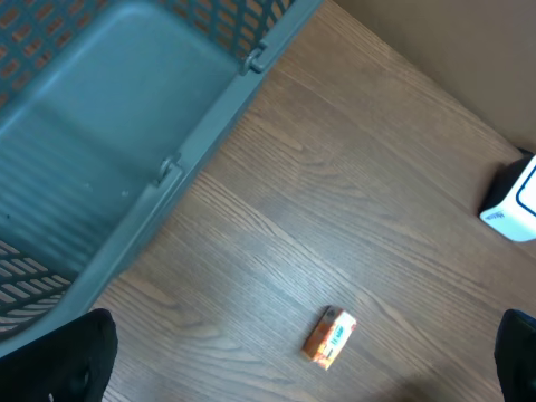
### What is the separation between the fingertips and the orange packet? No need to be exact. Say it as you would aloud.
Three hundred ninety-six millimetres.

